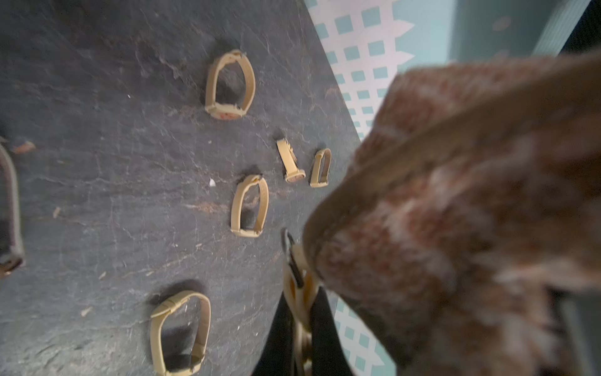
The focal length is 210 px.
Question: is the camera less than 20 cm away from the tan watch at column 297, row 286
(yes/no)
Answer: Yes

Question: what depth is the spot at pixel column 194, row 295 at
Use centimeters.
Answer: Around 26.1 cm

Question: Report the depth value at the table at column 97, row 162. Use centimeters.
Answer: Around 16.3 cm

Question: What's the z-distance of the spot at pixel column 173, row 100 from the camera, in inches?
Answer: Around 8.1 in

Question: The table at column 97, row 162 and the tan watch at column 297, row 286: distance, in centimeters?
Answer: Around 18.7 cm

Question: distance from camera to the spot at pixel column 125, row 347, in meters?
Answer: Around 0.201 m

